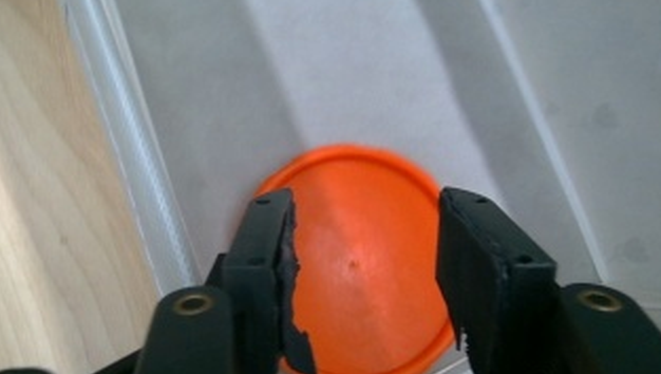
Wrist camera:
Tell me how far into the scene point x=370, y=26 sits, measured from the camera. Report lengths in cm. 33.6
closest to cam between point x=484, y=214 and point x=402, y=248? point x=484, y=214
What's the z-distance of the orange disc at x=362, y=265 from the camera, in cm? 28.3
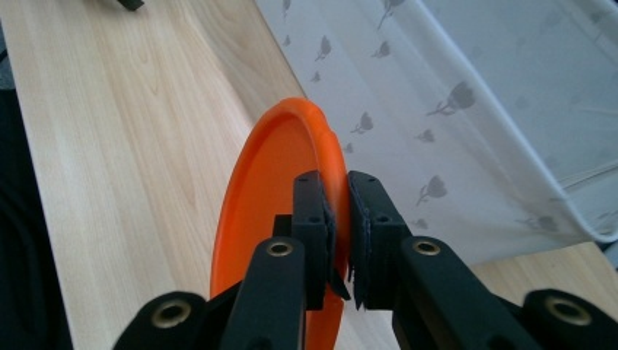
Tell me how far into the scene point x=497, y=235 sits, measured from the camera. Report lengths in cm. 22.9
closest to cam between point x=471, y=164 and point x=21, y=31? point x=471, y=164
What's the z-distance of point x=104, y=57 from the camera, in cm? 36.7
